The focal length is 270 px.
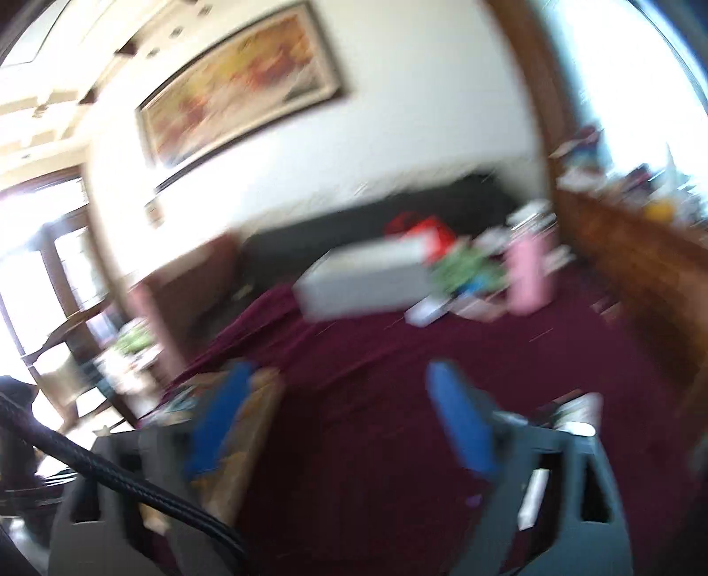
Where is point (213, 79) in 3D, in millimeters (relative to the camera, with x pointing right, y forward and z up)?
(-955, 1435, 1592)

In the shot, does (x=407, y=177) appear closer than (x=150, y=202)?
Yes

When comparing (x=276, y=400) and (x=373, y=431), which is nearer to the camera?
(x=373, y=431)

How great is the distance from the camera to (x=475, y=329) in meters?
0.400

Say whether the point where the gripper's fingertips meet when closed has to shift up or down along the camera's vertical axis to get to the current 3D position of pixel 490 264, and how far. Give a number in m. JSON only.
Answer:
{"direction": "up", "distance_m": 0.094}

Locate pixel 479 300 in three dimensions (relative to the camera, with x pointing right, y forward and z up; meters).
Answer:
(0.256, 0.454, -0.019)

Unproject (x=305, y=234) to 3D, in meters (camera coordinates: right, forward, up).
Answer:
(-0.211, 1.653, 0.342)

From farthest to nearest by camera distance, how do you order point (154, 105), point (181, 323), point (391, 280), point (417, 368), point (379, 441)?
point (154, 105) > point (181, 323) > point (391, 280) > point (417, 368) > point (379, 441)

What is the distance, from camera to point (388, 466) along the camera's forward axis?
0.791 feet

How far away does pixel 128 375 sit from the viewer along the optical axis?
1.524 m

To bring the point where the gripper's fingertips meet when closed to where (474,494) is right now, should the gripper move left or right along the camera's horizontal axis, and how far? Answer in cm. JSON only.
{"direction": "right", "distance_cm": 12.3}

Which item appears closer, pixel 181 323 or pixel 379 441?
pixel 379 441

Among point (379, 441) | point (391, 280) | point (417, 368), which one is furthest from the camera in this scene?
point (391, 280)

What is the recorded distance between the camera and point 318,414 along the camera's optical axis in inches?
13.45

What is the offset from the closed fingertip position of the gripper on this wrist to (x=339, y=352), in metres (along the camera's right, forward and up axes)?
(-0.002, 0.334, -0.071)

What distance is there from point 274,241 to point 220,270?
0.414 metres

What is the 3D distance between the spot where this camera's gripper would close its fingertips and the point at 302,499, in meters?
0.212

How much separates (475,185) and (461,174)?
19.5 cm

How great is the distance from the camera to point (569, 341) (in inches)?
11.25

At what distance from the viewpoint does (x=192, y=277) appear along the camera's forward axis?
1.464 m

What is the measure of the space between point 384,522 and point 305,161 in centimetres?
181.8

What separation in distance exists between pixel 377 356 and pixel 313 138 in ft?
5.192

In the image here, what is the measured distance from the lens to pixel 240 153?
167.7 centimetres

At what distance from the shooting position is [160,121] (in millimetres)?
1624

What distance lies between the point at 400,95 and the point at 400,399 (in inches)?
66.64

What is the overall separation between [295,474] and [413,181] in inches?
65.46

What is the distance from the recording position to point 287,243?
1.684 meters
